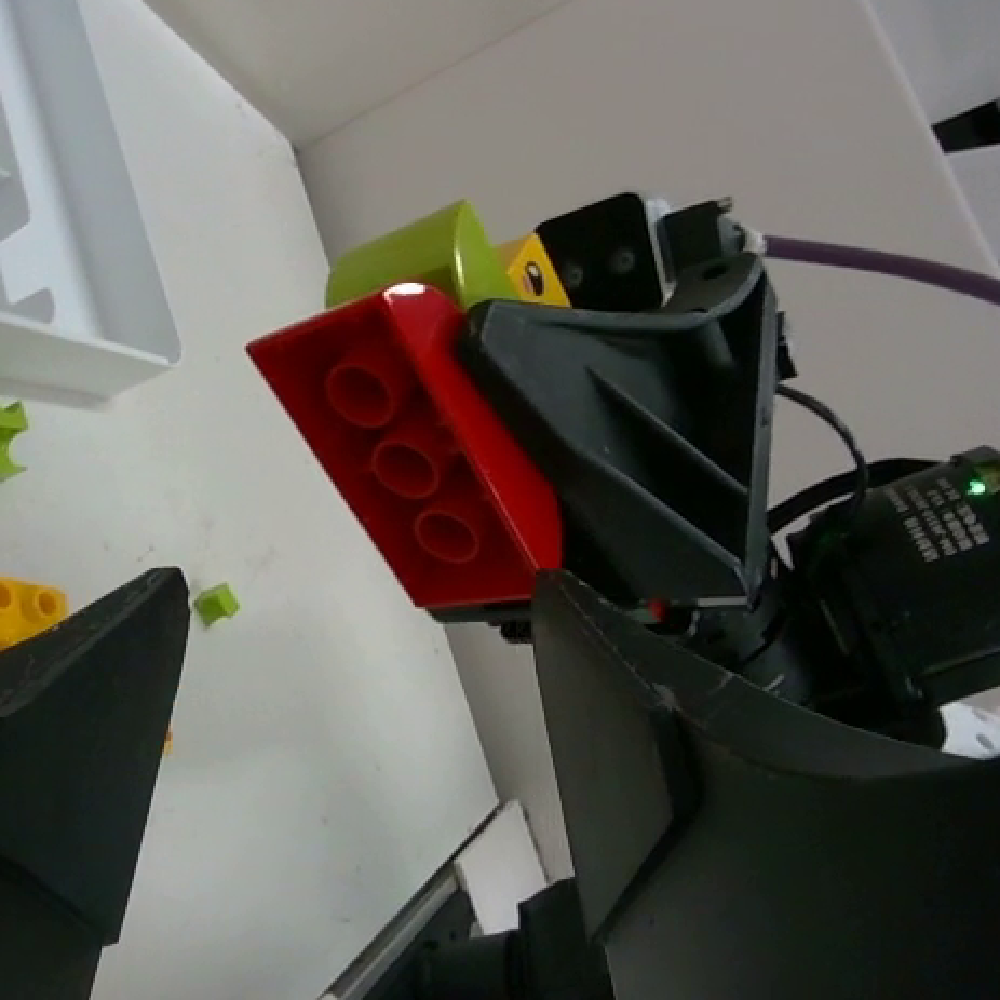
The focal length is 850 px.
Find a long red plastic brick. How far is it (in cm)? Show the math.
Location: (428, 469)
Edges: (341, 495), (493, 417)
Size in pixels = √((493 − 341)² + (495 − 417)²) = 171 px
Real size ≈ 3.3 cm
Distance = focal length × real size ÷ size in pixels = 850 × 3.3 ÷ 171 = 16.4 cm
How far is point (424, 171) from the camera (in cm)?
88.4
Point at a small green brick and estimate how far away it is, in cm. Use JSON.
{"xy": [217, 601], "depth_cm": 44.2}
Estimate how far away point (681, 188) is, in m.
0.790
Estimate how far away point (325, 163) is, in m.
0.928
